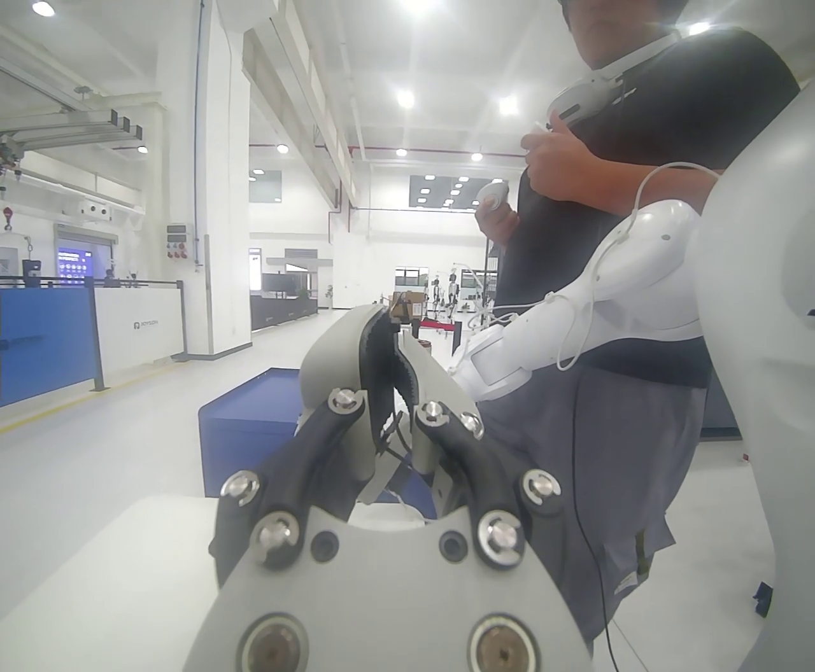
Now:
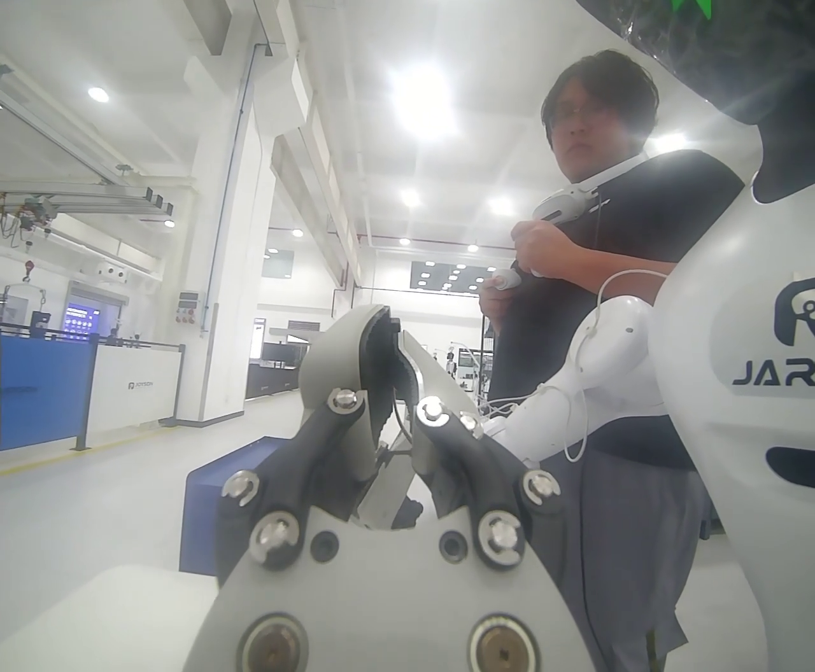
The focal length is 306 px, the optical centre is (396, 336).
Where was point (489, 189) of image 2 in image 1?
[495, 85]
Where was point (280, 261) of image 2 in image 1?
[267, 183]
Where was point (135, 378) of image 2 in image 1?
[139, 318]
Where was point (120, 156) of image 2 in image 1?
[77, 78]
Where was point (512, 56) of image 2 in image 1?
out of view
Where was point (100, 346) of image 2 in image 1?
[98, 289]
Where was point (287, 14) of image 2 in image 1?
out of view
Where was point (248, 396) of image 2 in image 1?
[254, 327]
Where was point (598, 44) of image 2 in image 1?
out of view
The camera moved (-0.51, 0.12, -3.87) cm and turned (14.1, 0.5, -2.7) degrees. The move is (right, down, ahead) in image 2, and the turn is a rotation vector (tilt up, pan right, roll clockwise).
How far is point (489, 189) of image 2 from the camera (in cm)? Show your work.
In image 1: (495, 85)
Lens distortion: too large to triangulate
Depth by eye ≈ 735.5 cm
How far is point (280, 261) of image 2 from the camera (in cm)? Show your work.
In image 1: (267, 183)
Lens distortion: small
Without the rotation = (267, 183) rotated by (-14.1, -0.5, 2.7) degrees = (280, 263)
Disparity in y = 263 − 261 = 2 px, too small to triangulate
Depth by eye ≈ 829.9 cm
